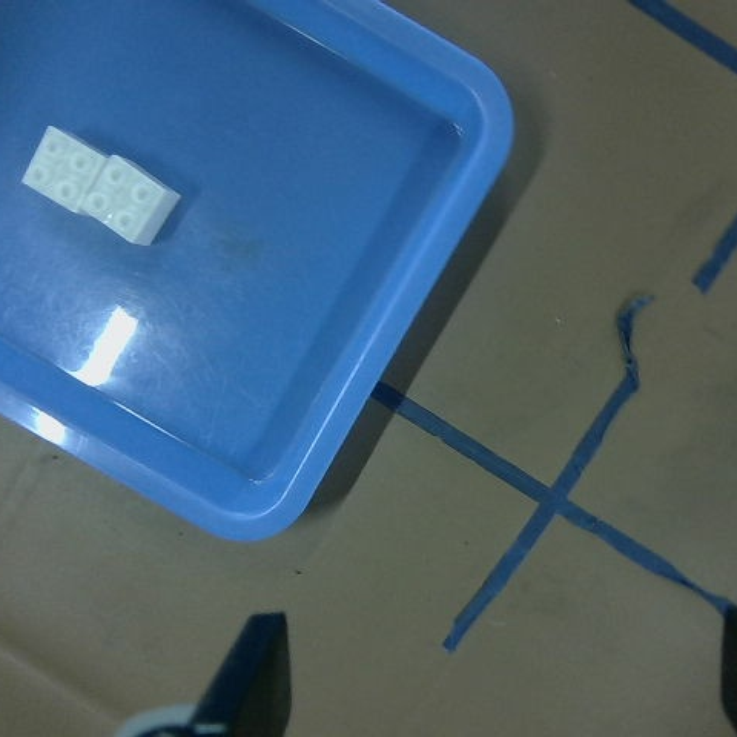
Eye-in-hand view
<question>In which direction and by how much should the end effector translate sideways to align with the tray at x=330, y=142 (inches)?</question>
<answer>2.9 inches to the left, roughly.</answer>
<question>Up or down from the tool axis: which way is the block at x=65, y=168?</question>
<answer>The gripper should go up.</answer>
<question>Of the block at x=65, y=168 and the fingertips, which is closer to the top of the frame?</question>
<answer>The block at x=65, y=168 is nearer the top of the frame than the fingertips.</answer>
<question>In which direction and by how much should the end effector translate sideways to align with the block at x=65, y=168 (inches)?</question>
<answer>8.0 inches to the left, roughly.</answer>
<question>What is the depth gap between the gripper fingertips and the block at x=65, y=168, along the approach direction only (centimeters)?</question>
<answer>The block at x=65, y=168 is 20.8 centimeters ahead.</answer>
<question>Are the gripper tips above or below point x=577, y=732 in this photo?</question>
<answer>The gripper tips appear above point x=577, y=732 in the photo.</answer>
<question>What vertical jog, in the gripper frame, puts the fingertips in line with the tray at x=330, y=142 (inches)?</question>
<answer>It's 5.9 inches up in the gripper's frame.</answer>
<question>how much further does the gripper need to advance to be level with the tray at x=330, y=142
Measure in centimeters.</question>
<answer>Roughly 22.3 centimeters.</answer>
